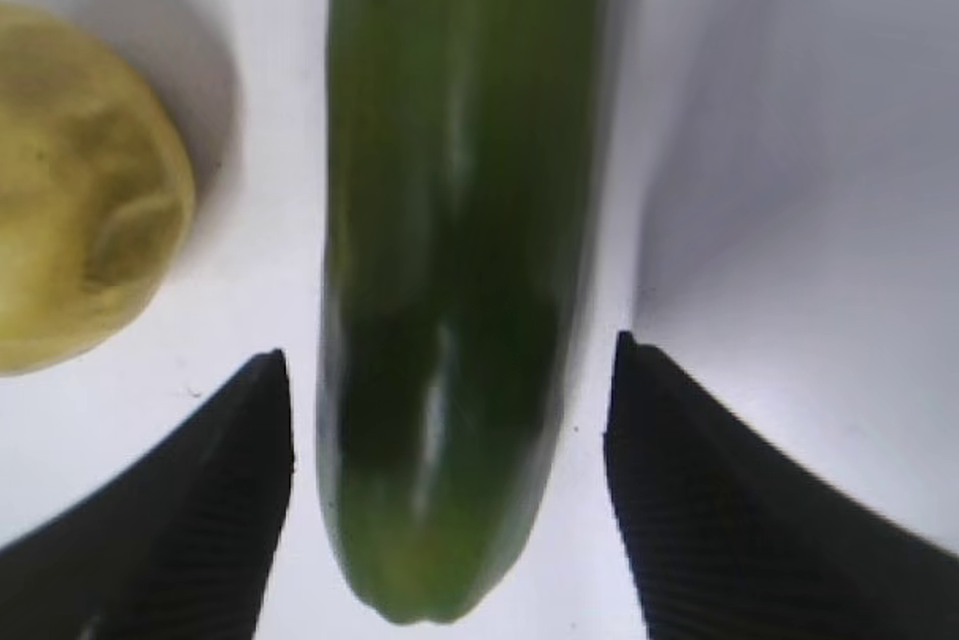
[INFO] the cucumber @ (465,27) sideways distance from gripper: Right: 0.2 cm.
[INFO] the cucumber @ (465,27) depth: 10.1 cm.
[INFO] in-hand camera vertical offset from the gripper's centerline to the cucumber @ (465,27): Up: 5.6 cm.
